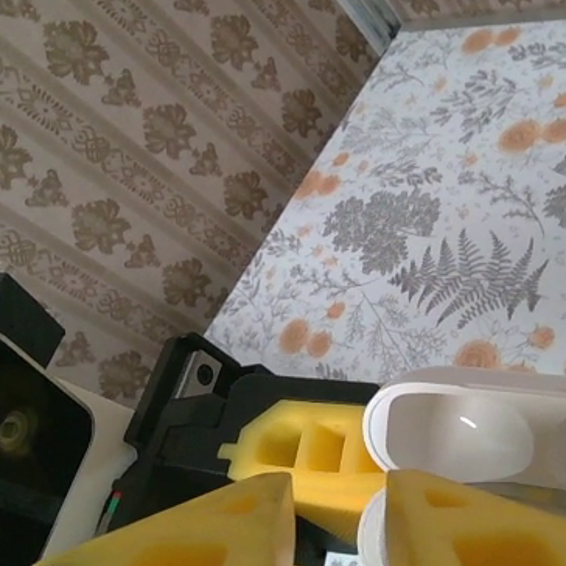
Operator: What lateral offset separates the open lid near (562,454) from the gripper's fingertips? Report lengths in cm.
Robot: right by 3.6 cm
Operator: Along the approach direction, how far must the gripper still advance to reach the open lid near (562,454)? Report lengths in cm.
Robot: around 0.6 cm
